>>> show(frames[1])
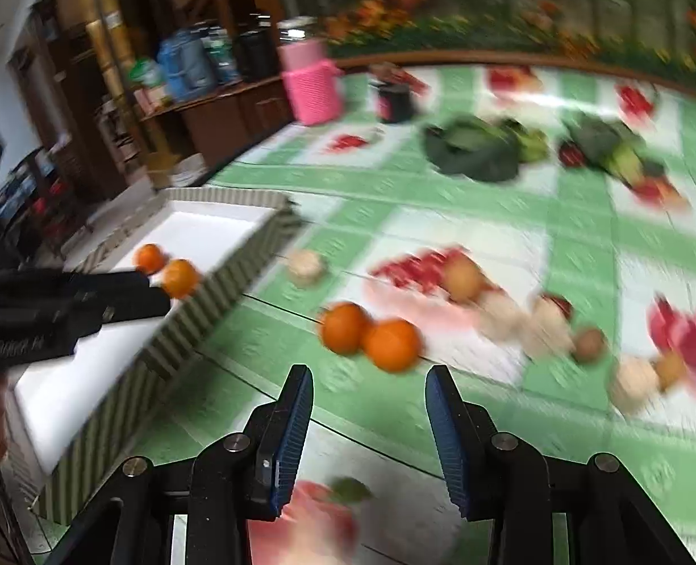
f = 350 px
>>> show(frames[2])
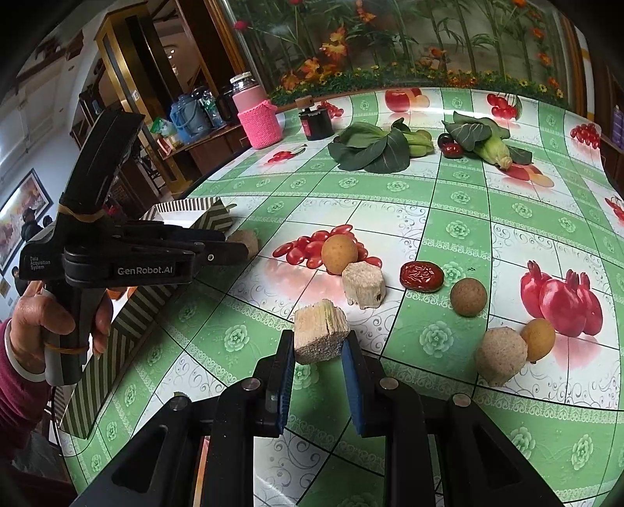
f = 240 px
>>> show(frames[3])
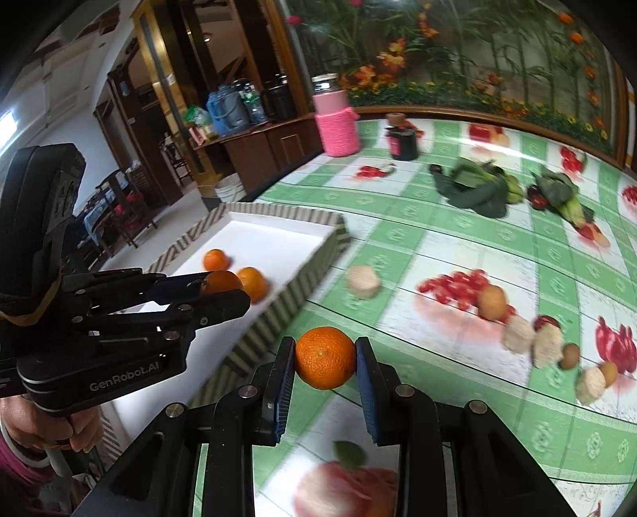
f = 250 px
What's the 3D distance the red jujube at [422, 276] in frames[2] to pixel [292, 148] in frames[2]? about 15.2 inches
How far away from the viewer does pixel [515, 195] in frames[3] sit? about 9.7 inches
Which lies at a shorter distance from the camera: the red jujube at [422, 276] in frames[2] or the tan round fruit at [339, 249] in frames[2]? the red jujube
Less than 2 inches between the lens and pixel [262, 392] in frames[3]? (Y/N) N
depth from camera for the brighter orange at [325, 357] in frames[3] about 4.1 inches
